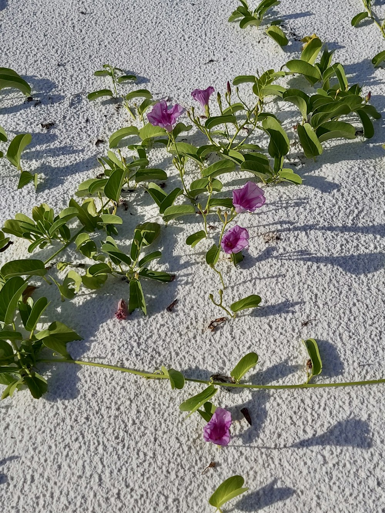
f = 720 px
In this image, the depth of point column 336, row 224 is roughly 1.198 meters.
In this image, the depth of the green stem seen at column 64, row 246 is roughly 1.195 meters.
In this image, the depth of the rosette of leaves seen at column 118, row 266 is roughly 1.173 meters.
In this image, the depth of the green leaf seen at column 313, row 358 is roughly 1.035 meters.
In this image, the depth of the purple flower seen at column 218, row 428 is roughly 0.980 meters.
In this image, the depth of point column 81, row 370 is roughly 1.074 meters.
